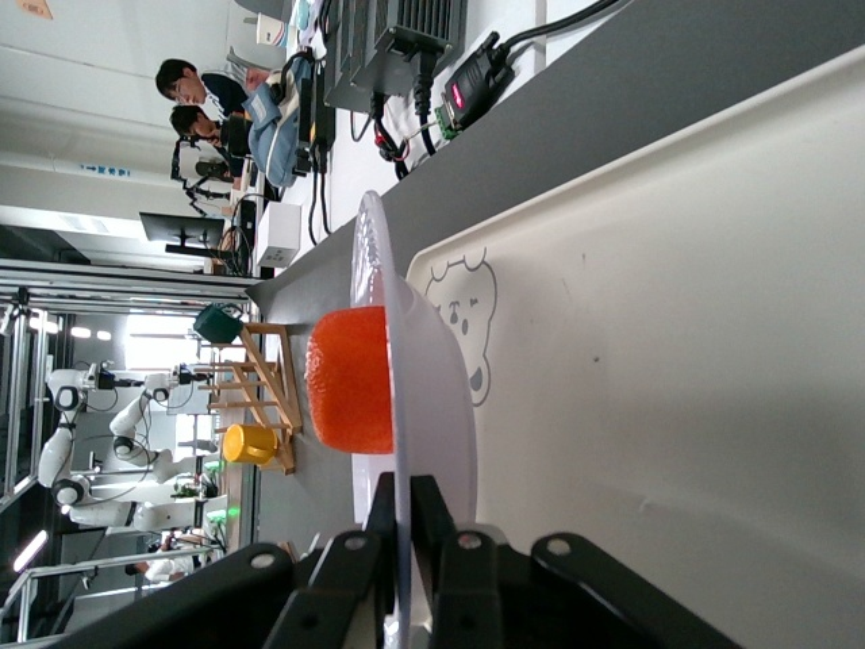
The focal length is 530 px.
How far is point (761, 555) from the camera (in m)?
0.155
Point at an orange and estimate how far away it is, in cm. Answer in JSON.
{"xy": [346, 352], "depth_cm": 19.7}
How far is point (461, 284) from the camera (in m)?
0.344
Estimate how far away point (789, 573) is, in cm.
14.8
